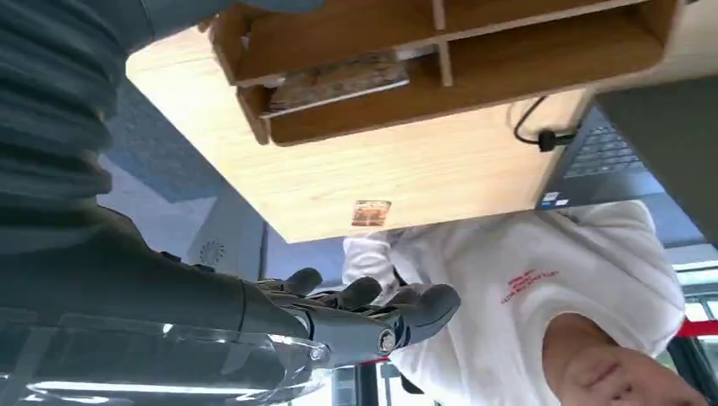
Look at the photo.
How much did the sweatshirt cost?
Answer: I can't tell the sweatshirt's price from a photo.
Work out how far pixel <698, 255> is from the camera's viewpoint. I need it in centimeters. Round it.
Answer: 312
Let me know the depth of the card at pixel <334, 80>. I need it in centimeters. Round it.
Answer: 15
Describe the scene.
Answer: The view appears upside down, with a dark robotic hand reaching in from the left near a light wooden desk. On the desk are a wooden shelf unit, a small orange-brown card and part of a laptop with a black cable beside it. A person in a white sweatshirt with red lettering sits at the desk, in front of windows.
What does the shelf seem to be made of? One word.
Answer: Wood
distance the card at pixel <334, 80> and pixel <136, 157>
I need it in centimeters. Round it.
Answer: 169
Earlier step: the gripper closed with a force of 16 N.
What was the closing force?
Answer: It was 16 N.
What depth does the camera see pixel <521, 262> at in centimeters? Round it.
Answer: 72
